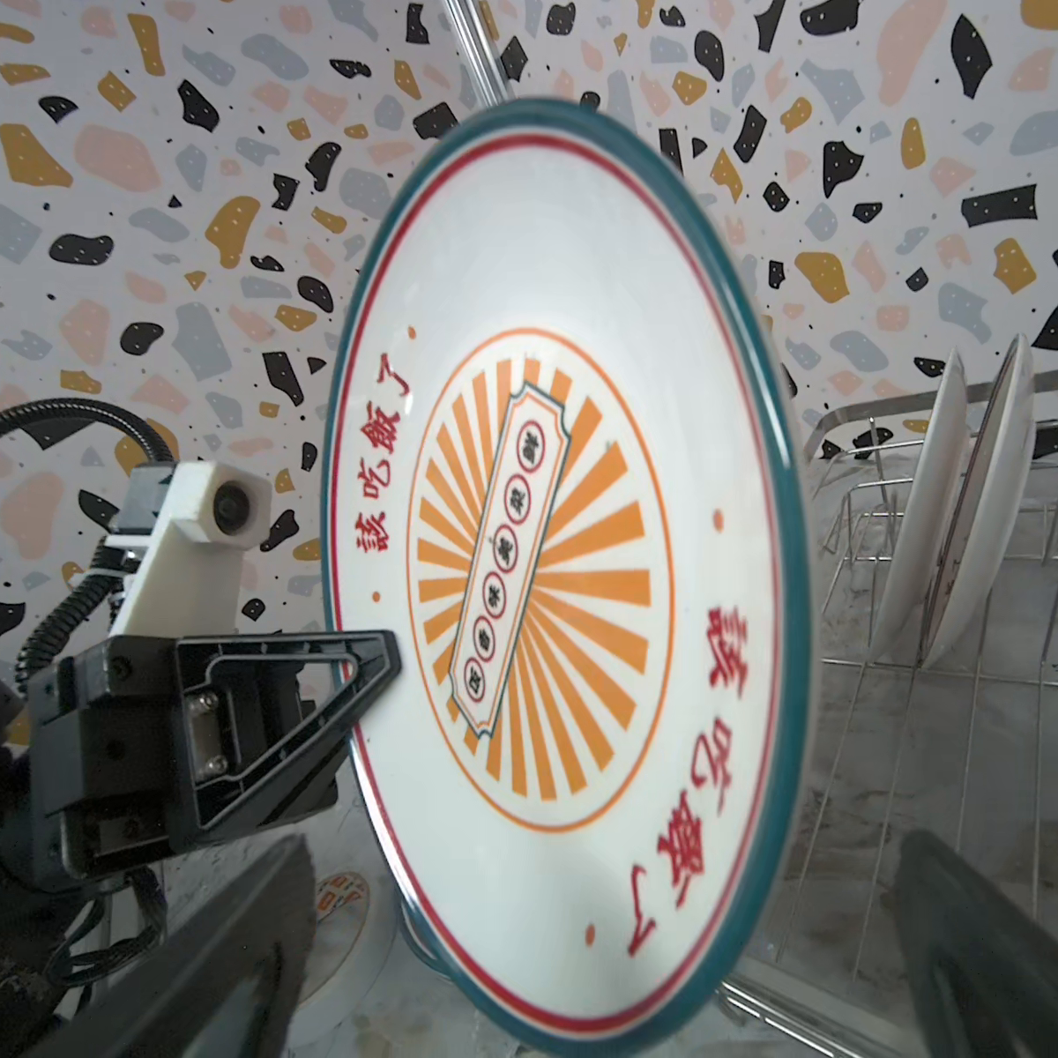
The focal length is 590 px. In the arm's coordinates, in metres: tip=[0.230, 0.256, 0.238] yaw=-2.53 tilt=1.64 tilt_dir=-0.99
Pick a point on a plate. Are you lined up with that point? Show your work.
Plate: at (563, 531)
Spot straight below the gripper: (651, 958)
Error right in the picture ≈ 0.002 m
Error up in the picture ≈ 0.062 m
Picture right, in the arm's axes = (cos(yaw), sin(yaw)) = (cos(-2.53), sin(-2.53)) = (-0.819, -0.574)
Picture up, in the arm's axes = (-sin(yaw), cos(yaw)) = (0.574, -0.819)
Move = error right × picture right + error up × picture up = 0.002 × (-0.819, -0.574) + 0.062 × (0.574, -0.819) = (0.034, -0.052) m
New position = tip + move = (0.230, 0.256) + (0.034, -0.052) = (0.264, 0.204) m
Length of the move = √(0.034² + (-0.052)²) = 0.062 m
Lined up (within 0.02 m)? 0.062 ≥ 0.02, so no
